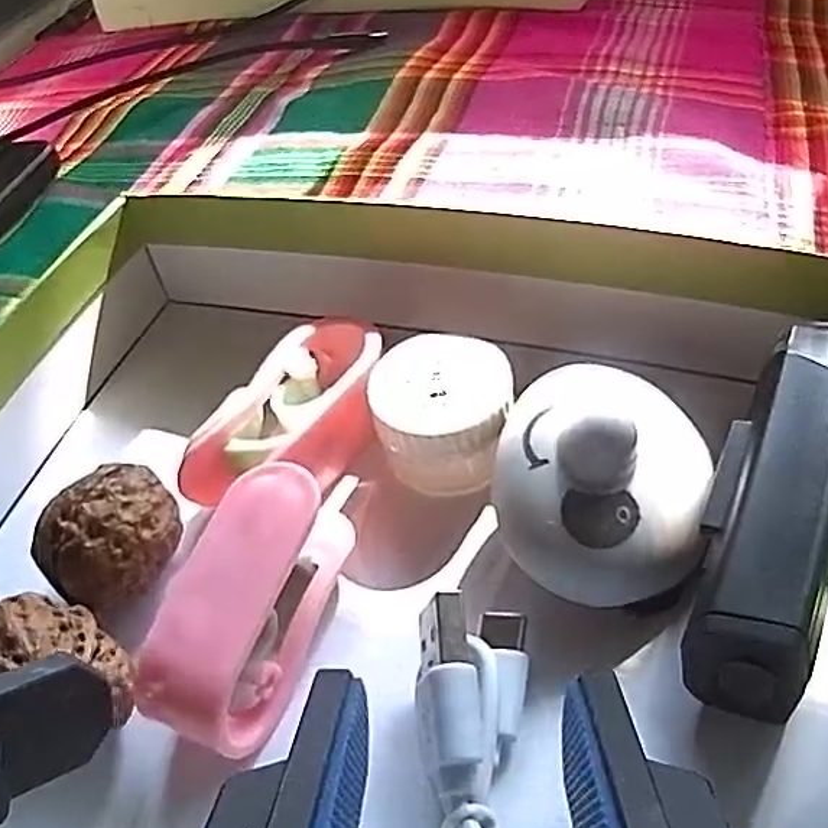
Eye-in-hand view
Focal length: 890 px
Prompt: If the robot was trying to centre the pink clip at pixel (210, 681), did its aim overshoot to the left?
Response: No

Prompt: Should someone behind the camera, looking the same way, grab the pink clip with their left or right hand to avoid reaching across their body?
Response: Left

